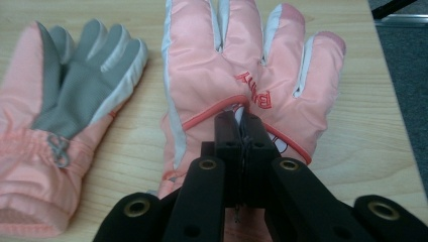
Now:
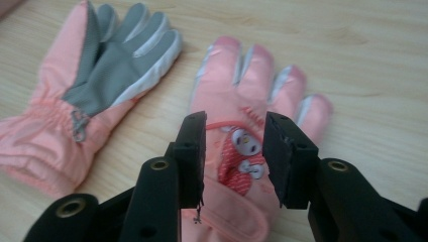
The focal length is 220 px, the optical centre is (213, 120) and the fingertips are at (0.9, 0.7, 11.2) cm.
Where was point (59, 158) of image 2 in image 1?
[45, 189]
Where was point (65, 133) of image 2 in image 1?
[45, 162]
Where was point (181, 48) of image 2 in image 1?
[147, 56]
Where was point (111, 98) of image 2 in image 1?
[88, 115]
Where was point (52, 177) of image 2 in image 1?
[43, 211]
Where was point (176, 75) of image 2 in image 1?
[148, 82]
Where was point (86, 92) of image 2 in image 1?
[58, 115]
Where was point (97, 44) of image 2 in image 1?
[58, 66]
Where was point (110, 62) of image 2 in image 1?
[77, 80]
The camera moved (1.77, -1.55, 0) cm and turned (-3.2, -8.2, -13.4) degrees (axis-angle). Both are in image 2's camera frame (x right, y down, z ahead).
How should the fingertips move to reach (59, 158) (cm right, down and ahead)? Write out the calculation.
Match in image 1: (45, 189)
Lens distortion: small
Without the rotation = (45, 189) rotated by (3.2, 8.2, 13.4) degrees = (83, 137)
Parallax in x = 83 - 59 = 24 px
Pixels from centre = 83 - 213 = -130 px
Depth = (focal length * move right - pixels from centre * move ahead) / parallax = (220 * 1.77 - (-130) * 0) / 24 = (389.4 - 0) / 24 = 389.4 / 24 = 16.2 cm
Right of the camera ≈ -11.5 cm
Down from the camera ≈ 2.8 cm
From the fingertips = (right, down, depth) - fingertips = (-11.5, 2.8, 16.2) - (0.9, 0.7, 11.2) = (-12.4, 2.1, 5.0) cm
Between the fingers? no
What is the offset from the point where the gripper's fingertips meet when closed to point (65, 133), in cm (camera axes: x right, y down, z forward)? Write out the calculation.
Match in image 1: (45, 162)
Lens distortion: small
Without the rotation = (45, 162) rotated by (3.2, 8.2, 13.4) degrees = (87, 114)
Parallax in x = 87 - 65 = 22 px
Pixels from centre = 87 - 213 = -126 px
Depth = (focal length * move right - pixels from centre * move ahead) / parallax = (220 * 1.77 - (-126) * 0) / 22 = (389.4 - 0) / 22 = 389.4 / 22 = 17.7 cm
Right of the camera ≈ -12.1 cm
Down from the camera ≈ 1.1 cm
From the fingertips = (right, down, depth) - fingertips = (-12.1, 1.1, 17.7) - (0.9, 0.7, 11.2) = (-13.0, 0.4, 6.5) cm
Between the fingers? no
